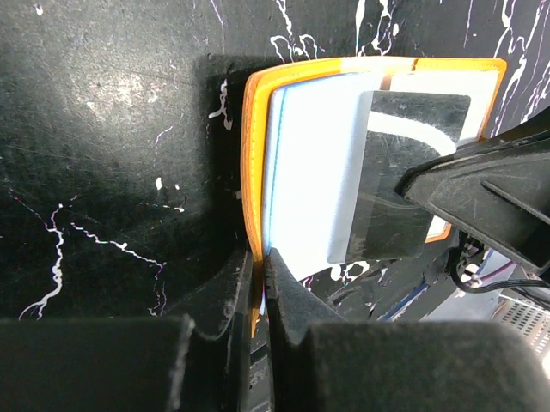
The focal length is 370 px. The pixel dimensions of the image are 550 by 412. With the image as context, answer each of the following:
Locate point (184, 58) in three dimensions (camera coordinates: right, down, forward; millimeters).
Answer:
(-25, -41, 103)

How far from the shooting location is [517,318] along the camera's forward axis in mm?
726

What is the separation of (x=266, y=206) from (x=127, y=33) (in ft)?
0.22

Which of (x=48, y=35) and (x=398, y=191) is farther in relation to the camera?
(x=398, y=191)

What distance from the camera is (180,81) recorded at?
0.10m

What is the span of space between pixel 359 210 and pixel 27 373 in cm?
16.1

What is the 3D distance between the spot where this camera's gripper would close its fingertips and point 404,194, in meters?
0.08

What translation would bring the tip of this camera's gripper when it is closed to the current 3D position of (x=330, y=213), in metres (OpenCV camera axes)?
(0.032, -0.016, 0.021)

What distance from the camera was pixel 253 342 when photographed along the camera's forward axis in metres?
0.19

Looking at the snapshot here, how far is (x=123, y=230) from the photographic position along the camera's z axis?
0.11 meters

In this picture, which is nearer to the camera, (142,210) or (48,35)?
(48,35)

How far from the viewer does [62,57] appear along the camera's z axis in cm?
8.3

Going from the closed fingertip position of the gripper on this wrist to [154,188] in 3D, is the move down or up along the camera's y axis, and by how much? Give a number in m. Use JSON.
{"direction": "up", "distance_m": 0.025}

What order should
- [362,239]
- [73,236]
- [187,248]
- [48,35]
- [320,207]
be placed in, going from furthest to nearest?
[362,239] → [320,207] → [187,248] → [73,236] → [48,35]

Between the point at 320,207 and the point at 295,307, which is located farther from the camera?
the point at 320,207

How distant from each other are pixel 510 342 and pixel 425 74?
155 mm

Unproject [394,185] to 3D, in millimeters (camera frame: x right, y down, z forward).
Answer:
(57, -10, 180)

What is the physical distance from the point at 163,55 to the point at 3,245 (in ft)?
0.21

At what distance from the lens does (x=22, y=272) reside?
9.7 cm

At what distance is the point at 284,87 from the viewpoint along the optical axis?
0.395ft

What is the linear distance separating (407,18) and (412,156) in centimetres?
6.0

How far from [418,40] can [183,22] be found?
0.405 ft

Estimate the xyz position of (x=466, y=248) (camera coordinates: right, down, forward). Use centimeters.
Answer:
(18.5, 4.1, 36.3)

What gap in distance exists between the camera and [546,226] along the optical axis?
182mm

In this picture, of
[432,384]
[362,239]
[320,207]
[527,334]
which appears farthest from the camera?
[527,334]

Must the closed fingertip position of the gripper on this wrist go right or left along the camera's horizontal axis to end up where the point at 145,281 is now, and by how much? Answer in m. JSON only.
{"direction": "left", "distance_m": 0.037}

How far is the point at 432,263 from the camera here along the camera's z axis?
34.0 centimetres
